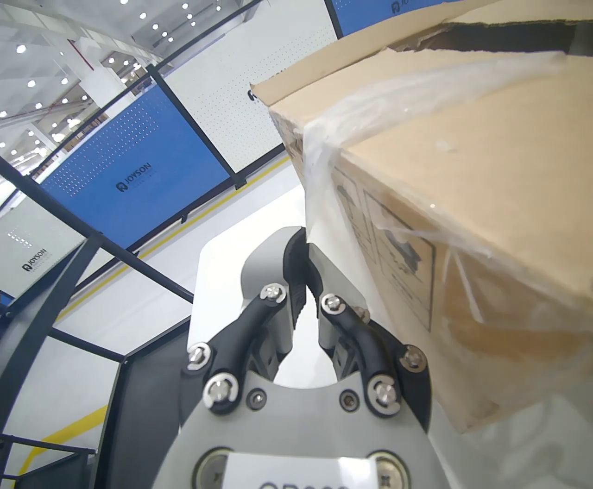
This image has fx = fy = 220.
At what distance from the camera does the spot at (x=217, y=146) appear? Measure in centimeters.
206.3 cm.

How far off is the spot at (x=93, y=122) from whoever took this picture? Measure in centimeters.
174.5 cm.

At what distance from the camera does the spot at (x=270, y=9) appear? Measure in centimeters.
159.9 cm.

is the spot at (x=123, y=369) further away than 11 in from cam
Yes.

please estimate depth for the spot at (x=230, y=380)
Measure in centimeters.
6.0 cm.

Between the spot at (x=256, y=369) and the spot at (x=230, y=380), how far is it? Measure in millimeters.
17 mm.

